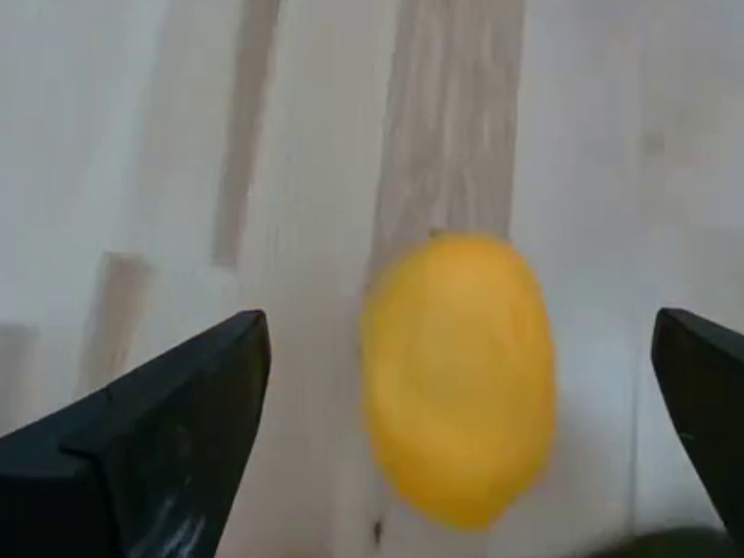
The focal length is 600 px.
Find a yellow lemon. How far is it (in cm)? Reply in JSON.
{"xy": [460, 377], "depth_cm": 14.1}
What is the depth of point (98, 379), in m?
0.191
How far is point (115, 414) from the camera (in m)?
0.068
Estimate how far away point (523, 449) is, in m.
0.143
